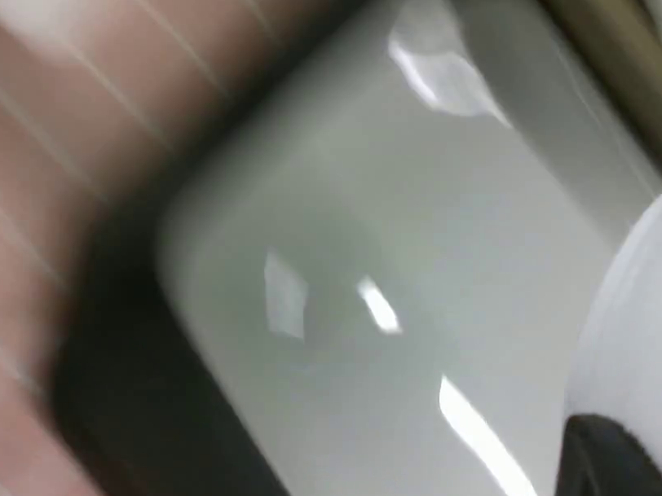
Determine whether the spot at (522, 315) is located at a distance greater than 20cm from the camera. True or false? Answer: true
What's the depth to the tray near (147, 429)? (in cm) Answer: Approximately 33.5cm.
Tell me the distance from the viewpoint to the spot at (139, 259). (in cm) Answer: 34.2cm, roughly.
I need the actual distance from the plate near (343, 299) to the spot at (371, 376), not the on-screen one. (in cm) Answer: 3.9cm or so.
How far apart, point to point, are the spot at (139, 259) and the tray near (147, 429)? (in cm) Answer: It comes to 7.7cm.
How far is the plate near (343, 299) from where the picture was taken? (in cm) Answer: Looks like 35.3cm.
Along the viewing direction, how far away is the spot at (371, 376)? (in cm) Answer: Roughly 35.0cm.
